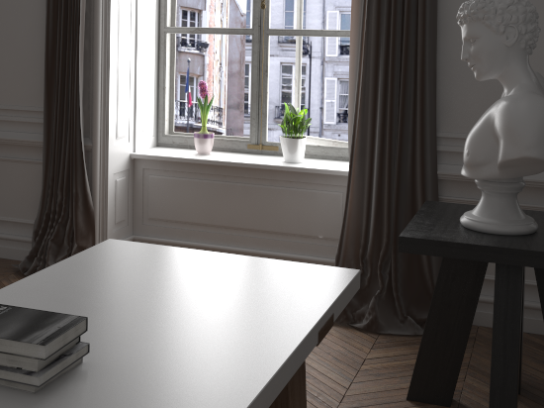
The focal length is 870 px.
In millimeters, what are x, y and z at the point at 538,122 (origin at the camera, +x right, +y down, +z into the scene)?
(934, -292, 3168)

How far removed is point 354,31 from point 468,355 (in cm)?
168

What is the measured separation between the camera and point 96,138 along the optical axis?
5.23 metres

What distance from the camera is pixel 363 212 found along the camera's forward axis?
474 centimetres

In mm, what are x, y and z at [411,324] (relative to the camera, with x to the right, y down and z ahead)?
(690, 586, 4600)

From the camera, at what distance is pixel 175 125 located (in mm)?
8694

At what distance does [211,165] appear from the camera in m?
5.47

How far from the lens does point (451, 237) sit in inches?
133

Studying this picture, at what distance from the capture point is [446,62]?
4.60 metres

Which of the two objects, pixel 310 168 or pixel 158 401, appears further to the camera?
pixel 310 168

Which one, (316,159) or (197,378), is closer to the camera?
(197,378)

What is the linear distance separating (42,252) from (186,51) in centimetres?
378

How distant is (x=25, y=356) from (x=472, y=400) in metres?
2.45

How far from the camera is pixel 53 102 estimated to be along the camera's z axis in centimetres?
522

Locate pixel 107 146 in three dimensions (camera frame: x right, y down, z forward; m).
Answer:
(-1.00, -0.35, 5.27)

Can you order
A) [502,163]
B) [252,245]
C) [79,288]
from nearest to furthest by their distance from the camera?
1. [79,288]
2. [502,163]
3. [252,245]

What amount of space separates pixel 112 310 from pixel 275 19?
639 centimetres

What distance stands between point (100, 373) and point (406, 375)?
7.68ft

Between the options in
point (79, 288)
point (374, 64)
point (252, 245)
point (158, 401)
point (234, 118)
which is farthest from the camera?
point (234, 118)

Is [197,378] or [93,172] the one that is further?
[93,172]

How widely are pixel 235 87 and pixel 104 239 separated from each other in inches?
139

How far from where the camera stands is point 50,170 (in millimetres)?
5303

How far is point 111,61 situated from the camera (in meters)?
5.19
